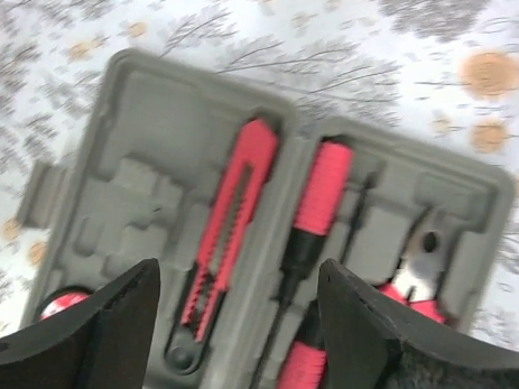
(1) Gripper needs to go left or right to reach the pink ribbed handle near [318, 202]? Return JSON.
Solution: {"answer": "right"}
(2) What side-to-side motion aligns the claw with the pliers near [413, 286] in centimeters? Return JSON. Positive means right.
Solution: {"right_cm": 10.0}
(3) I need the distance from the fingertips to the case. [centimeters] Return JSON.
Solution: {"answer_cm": 14.4}
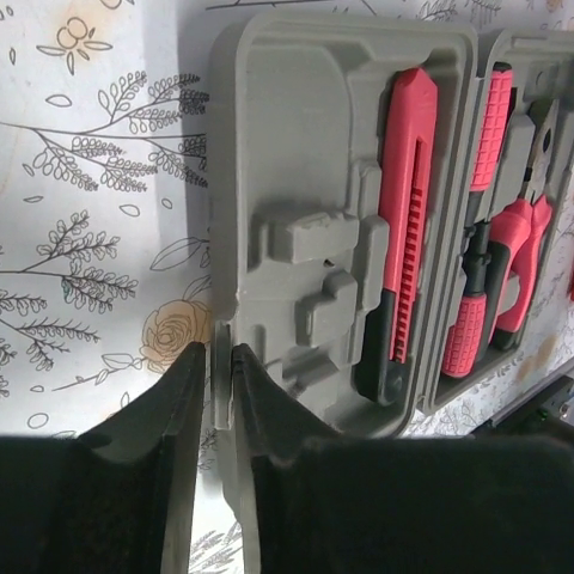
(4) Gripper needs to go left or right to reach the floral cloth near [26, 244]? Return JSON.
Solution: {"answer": "left"}
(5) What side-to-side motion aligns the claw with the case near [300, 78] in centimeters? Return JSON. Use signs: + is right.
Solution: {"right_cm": 3.0}
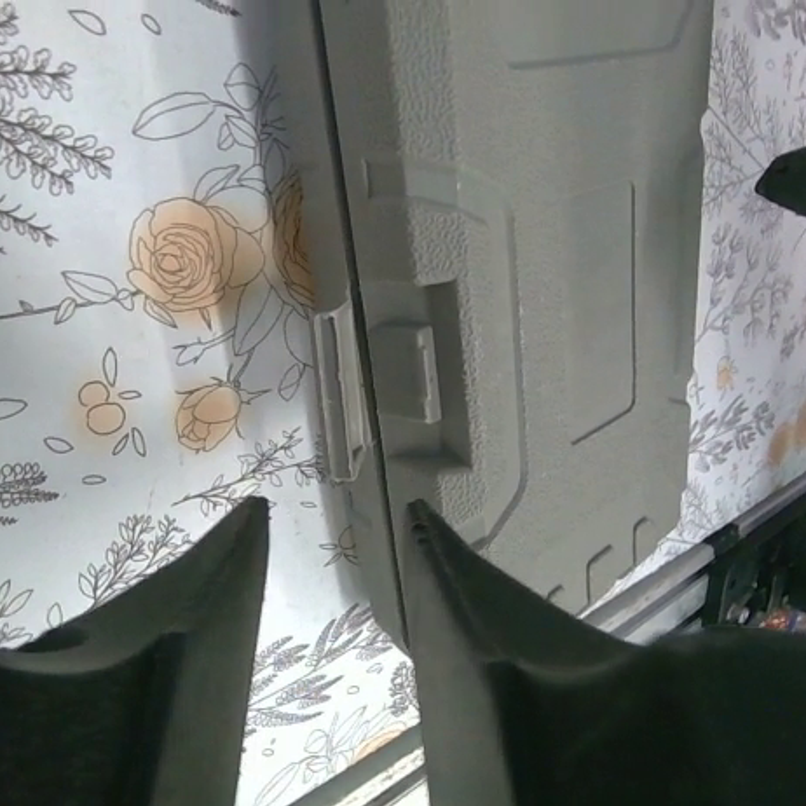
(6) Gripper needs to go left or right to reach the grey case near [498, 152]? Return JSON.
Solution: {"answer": "right"}
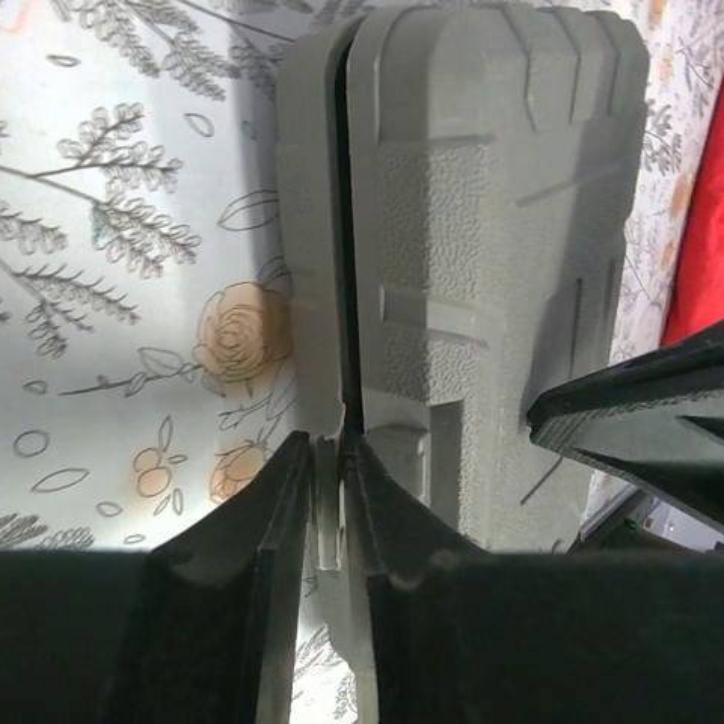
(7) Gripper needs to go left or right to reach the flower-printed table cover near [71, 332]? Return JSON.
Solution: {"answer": "left"}
